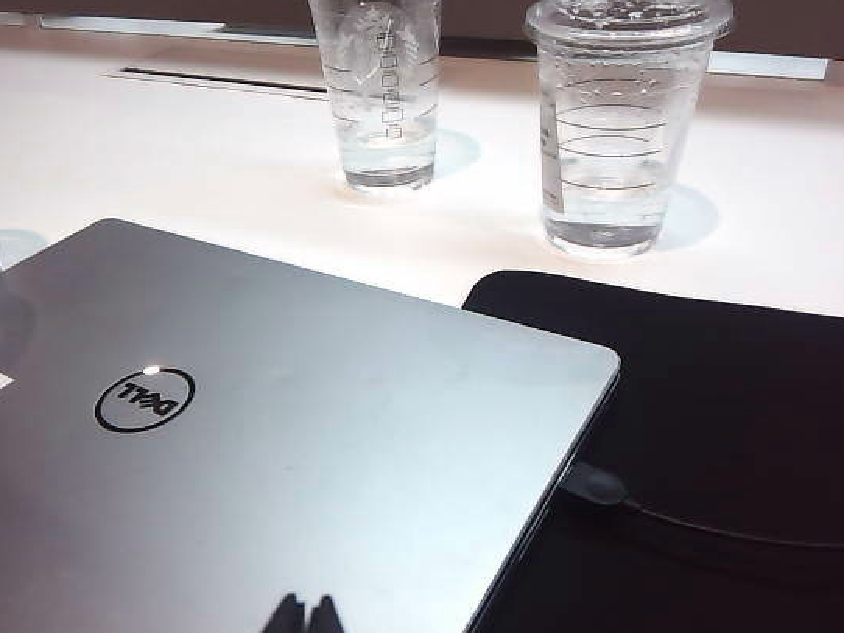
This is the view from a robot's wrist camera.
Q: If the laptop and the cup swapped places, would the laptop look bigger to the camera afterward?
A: No.
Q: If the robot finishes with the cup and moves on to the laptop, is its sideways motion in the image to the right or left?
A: Left.
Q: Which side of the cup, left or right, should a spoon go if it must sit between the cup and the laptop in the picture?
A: Left.
